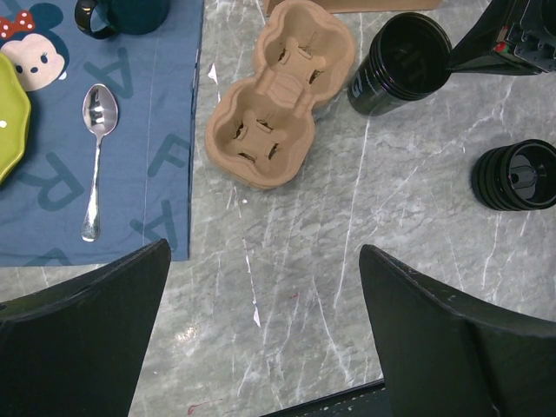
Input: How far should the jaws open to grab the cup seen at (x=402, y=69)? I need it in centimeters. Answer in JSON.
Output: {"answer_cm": 8.6}
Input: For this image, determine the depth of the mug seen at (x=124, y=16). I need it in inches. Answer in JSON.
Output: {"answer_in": 14.3}
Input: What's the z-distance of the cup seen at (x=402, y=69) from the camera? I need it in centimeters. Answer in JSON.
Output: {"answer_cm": 40.3}
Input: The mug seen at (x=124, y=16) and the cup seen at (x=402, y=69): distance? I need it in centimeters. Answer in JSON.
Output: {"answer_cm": 32.0}
